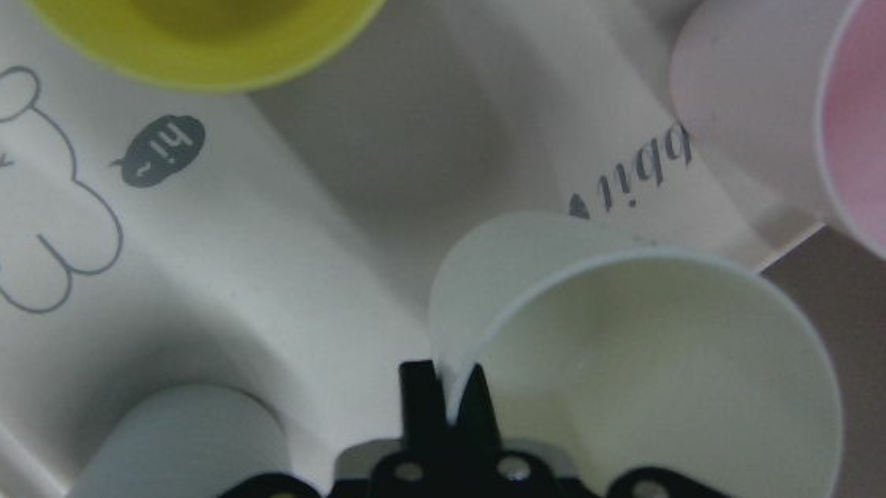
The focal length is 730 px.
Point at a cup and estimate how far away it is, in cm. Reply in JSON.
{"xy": [630, 354], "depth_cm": 20.3}
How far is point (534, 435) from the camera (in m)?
0.205
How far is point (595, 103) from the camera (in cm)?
26.1
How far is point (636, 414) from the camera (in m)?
0.198
